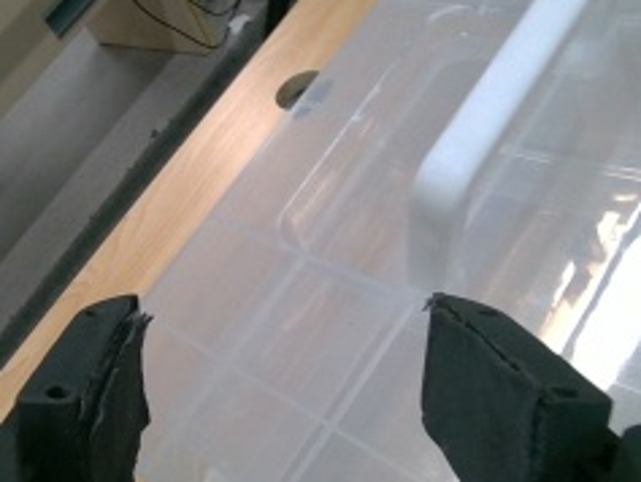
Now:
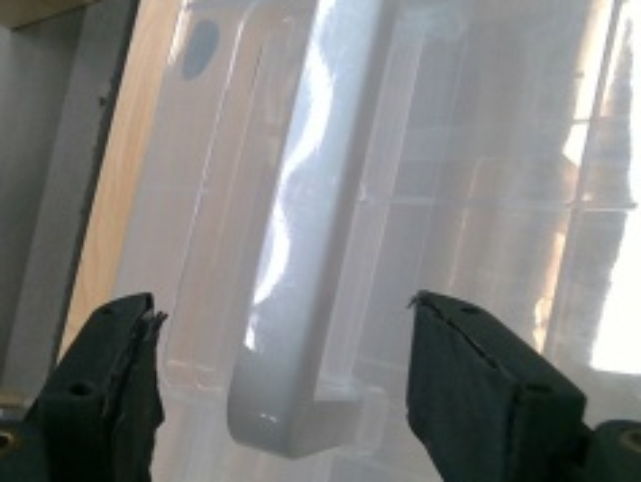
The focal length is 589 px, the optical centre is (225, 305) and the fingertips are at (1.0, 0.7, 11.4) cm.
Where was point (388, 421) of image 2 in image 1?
[390, 429]
